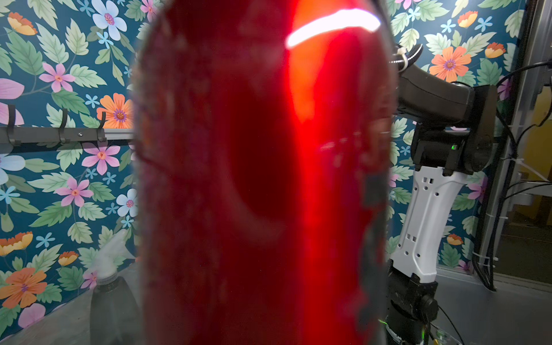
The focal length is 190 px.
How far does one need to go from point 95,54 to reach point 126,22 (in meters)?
0.127

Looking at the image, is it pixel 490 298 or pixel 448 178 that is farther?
pixel 490 298

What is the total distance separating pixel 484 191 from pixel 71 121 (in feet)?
3.640

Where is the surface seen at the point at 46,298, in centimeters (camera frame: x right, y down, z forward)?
(-54.0, 28.7, 46.9)

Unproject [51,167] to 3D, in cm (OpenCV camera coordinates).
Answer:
(-51.0, -1.4, 45.4)

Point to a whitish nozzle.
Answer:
(110, 256)

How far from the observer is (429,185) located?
332 mm

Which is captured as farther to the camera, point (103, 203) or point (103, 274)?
point (103, 203)

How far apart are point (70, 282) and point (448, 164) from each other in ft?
2.914

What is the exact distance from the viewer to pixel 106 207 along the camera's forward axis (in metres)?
0.571

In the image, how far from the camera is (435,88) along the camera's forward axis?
26.3 cm

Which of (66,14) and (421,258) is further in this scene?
(66,14)

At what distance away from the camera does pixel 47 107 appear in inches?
16.70

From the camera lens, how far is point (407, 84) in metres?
0.246

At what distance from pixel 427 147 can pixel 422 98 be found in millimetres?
121

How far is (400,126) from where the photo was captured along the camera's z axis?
617mm

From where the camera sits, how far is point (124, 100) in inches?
21.88

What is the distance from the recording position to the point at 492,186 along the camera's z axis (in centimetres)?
53.0
